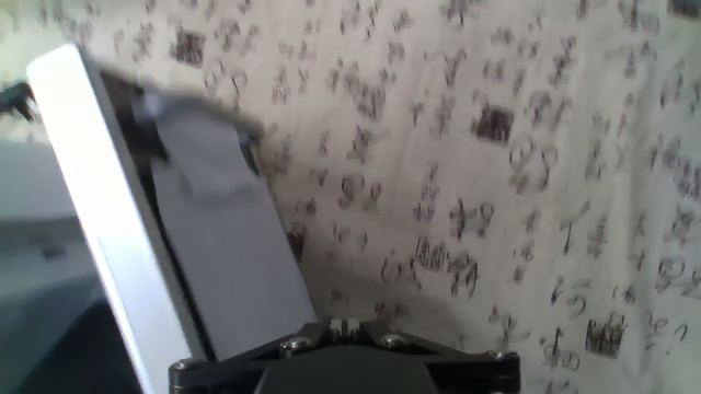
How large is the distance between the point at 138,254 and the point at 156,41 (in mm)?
338

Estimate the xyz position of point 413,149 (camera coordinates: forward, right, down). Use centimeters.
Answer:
(47.8, 5.8, -4.2)

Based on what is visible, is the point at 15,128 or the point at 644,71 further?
the point at 15,128

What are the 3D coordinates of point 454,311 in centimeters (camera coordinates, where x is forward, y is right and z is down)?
(47.3, 9.6, 11.3)

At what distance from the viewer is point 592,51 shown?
46.0 centimetres

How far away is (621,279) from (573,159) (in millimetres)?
120

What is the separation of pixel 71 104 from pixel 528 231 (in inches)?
15.28

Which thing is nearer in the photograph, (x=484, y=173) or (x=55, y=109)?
(x=55, y=109)

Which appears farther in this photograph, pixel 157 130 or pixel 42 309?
pixel 42 309

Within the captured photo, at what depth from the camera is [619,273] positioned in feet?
1.517

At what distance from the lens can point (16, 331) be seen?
372 millimetres

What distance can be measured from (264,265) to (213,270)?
89 mm

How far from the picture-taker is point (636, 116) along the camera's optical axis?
1.505 feet

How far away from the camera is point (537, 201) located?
468 millimetres

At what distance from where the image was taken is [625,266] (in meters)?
0.462

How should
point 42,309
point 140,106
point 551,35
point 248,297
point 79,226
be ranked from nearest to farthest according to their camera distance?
point 140,106, point 248,297, point 42,309, point 79,226, point 551,35

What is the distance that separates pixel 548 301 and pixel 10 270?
44.9cm

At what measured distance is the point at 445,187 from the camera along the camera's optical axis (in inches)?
18.74

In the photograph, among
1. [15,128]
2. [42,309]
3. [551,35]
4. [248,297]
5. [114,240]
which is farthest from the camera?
[15,128]

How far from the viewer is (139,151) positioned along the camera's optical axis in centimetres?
24.9

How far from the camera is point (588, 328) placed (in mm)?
464

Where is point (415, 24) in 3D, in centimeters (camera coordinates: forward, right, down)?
(47.4, 5.9, -16.1)

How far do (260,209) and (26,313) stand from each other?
18.6cm
